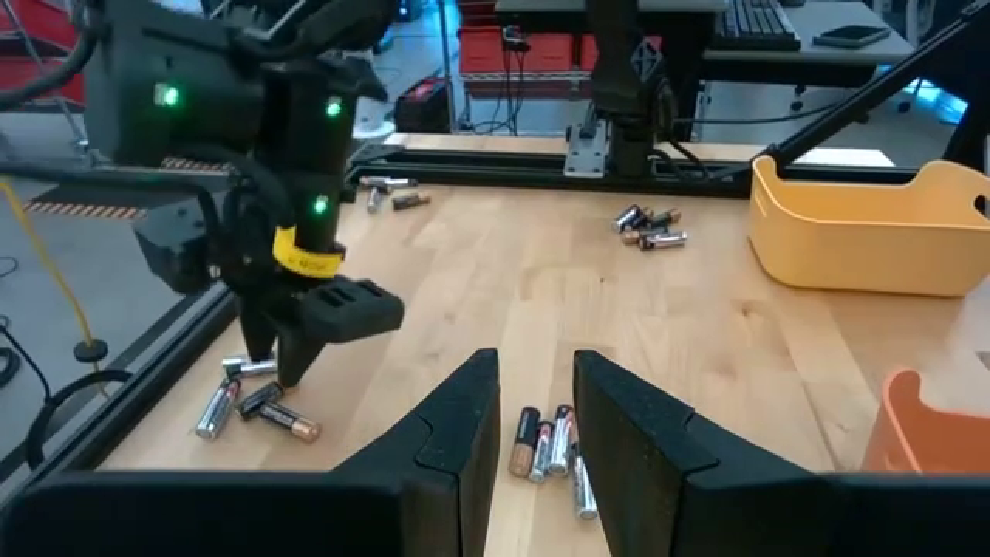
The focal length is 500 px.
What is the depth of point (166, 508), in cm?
3.5
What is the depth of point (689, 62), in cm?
98.1
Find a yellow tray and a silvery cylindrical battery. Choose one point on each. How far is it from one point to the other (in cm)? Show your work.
Yellow tray: at (846, 237), depth ≈ 42.4 cm
Silvery cylindrical battery: at (221, 403), depth ≈ 37.3 cm
Difference across the image ≈ 52.1 cm
Depth difference = 42.4 - 37.3 = 5.1 cm
Straight-line distance = √(difference across the image² + depth difference²) = √(52.1² + 5.1²) = 52.3 cm
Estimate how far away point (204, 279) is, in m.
0.273
